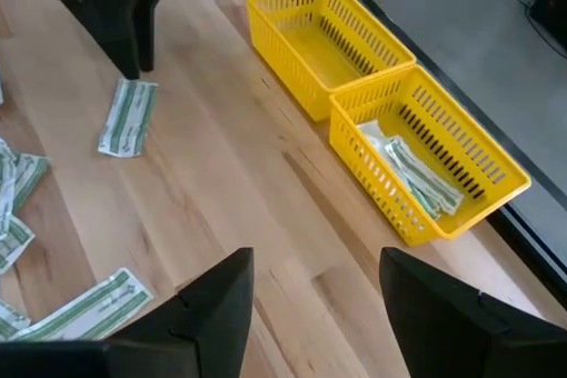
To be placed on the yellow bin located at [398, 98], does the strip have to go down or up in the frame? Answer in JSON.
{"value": "up"}
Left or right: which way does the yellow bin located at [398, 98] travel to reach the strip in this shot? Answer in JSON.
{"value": "left"}
